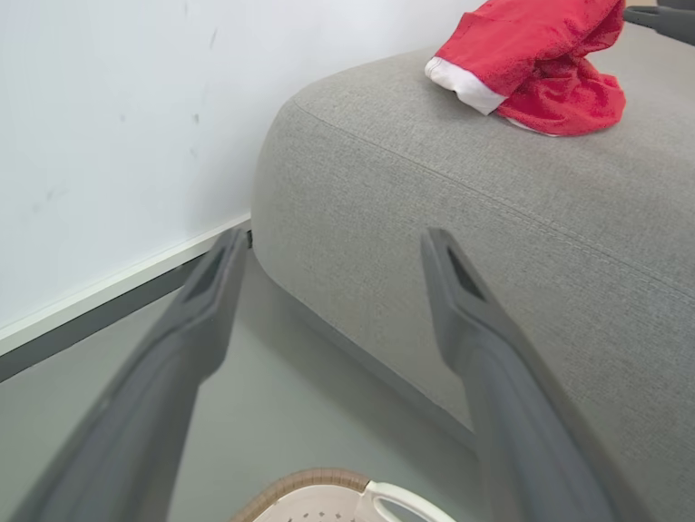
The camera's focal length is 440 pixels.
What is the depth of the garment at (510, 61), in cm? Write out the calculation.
Actual size ≈ 14.6 cm
Endpoints: (427, 63), (587, 61)
Apparent size = √((587 − 427)² + (63 − 61)²) = 160 px
Depth = focal length × actual size / apparent size = 440 × 14.6 / 160 = 40.1 cm
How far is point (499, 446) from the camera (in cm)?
7.2
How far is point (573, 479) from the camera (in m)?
0.061
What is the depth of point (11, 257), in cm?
45.2
